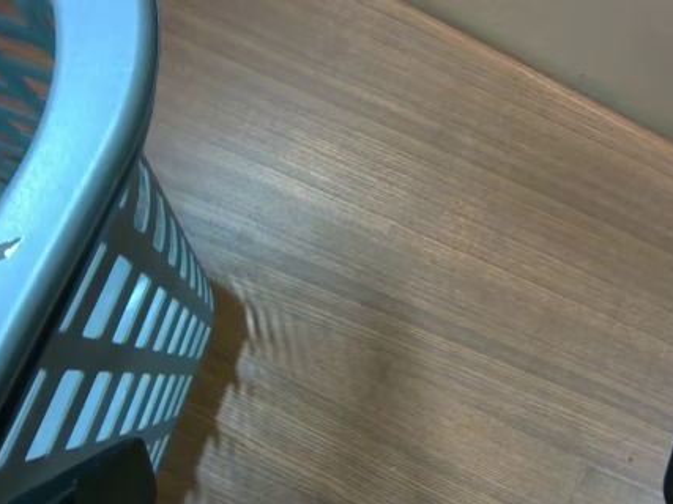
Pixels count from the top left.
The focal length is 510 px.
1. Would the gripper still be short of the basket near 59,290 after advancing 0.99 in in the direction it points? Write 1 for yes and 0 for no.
0
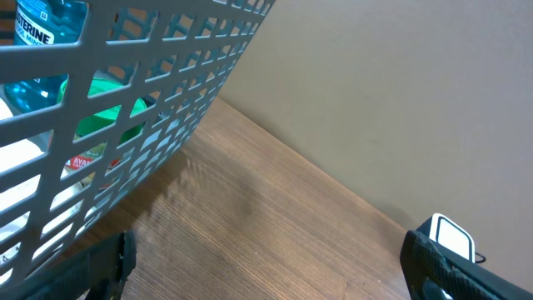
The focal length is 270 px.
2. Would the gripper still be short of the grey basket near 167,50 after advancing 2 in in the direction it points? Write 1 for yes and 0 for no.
1
